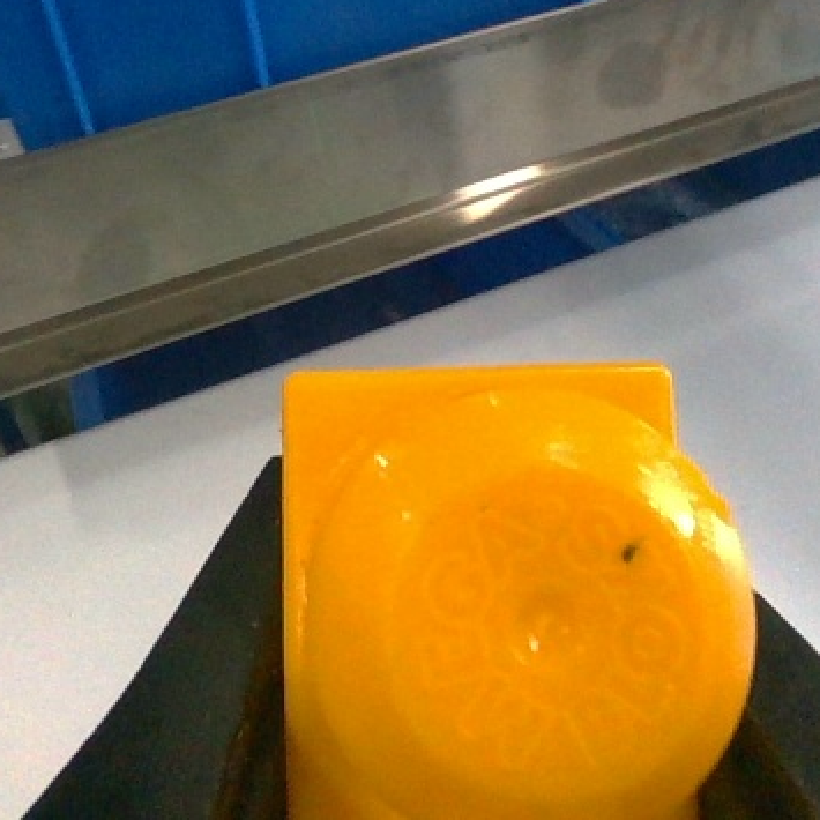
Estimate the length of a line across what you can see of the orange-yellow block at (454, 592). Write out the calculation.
True size ≈ 3.3 cm
Edge pixels: (285, 592), (751, 592)
Apparent size = 751 − 285 = 466 px
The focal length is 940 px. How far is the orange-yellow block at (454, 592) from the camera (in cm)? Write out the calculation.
Distance = focal length × true size ÷ apparent size = 940 × 3.3 ÷ 466 = 6.7 cm
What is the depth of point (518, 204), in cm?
41.5
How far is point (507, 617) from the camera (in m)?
0.063
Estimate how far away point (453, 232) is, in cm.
41.0
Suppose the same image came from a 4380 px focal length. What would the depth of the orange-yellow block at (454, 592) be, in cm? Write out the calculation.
Distance = focal length × true size ÷ apparent size = 4380 × 3.3 ÷ 466 = 31.0 cm
